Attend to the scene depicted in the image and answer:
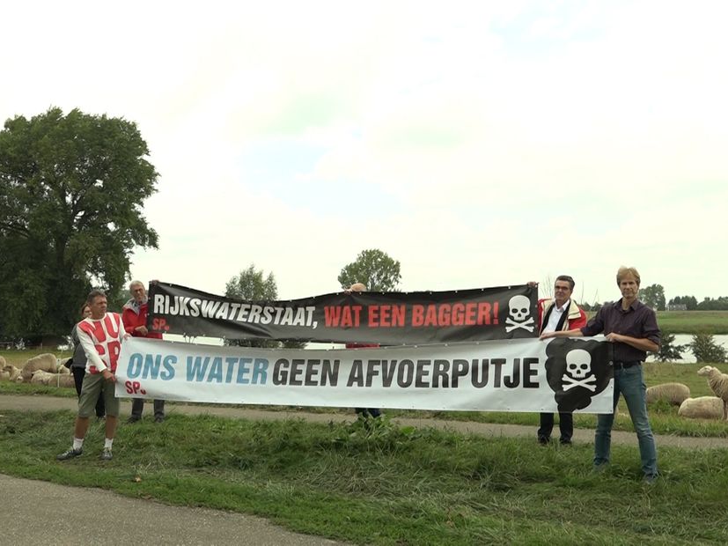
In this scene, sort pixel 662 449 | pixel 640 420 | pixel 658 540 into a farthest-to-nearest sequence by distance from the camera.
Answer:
pixel 662 449, pixel 640 420, pixel 658 540

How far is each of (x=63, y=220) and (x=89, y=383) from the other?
42929mm

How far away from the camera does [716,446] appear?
7718mm

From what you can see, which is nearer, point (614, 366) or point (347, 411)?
point (614, 366)

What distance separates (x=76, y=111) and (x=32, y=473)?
47.1 meters

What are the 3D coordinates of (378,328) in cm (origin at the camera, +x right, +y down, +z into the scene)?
(17, 64, 825)

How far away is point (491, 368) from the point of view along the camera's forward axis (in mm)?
7455

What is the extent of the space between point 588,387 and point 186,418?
18.4 feet

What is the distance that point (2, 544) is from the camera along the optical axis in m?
4.85

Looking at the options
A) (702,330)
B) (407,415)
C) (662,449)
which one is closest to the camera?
(662,449)

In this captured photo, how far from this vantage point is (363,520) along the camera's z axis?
5.39 m

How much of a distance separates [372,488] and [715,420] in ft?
24.5

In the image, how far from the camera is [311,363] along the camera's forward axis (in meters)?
8.25

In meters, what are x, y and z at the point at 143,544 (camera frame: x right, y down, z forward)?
(-1.52, 1.87, 4.86)

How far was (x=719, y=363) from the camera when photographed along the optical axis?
39.3 meters

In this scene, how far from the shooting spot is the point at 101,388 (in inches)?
309

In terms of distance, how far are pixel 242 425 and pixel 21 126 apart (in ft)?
150

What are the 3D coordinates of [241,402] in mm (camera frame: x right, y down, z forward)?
(-1429, 1506, 8232)

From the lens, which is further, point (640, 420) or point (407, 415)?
point (407, 415)

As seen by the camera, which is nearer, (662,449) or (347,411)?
(662,449)

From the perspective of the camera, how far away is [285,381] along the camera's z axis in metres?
8.24

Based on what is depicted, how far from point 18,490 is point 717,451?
6.50 m

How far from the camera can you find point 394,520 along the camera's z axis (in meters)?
5.37
